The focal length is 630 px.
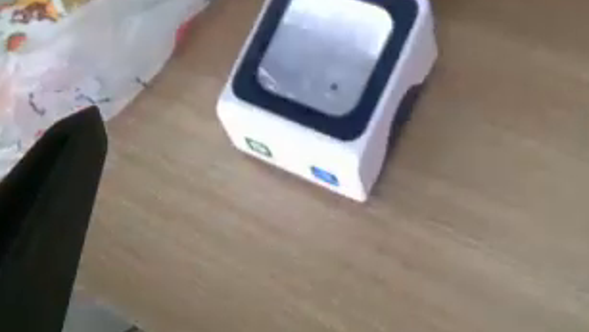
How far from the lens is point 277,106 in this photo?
353 millimetres

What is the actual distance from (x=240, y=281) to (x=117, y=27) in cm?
17.8

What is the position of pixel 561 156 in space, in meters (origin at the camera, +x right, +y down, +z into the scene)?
(0.158, -0.006, 0.370)

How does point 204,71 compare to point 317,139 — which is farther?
point 204,71

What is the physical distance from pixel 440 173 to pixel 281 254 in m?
0.108

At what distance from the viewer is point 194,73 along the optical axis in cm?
44.1

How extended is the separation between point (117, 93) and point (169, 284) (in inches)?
5.26

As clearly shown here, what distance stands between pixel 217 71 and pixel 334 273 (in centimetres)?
16.4

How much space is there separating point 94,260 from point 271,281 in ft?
0.392

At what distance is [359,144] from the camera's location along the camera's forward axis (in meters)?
0.336

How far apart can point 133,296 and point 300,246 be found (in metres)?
0.110

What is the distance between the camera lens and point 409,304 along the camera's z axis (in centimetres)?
35.8

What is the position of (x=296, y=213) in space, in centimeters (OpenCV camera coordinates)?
(0.2, 3.0, 39.0)

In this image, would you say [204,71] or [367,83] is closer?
[367,83]

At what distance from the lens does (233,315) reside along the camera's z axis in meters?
0.377

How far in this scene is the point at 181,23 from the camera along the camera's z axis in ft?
1.403

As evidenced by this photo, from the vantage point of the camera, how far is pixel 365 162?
35.0cm

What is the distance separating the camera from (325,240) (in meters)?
0.381

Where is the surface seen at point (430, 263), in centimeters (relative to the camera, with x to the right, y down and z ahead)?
(7.9, 5.7, 36.3)

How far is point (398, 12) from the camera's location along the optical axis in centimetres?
35.0
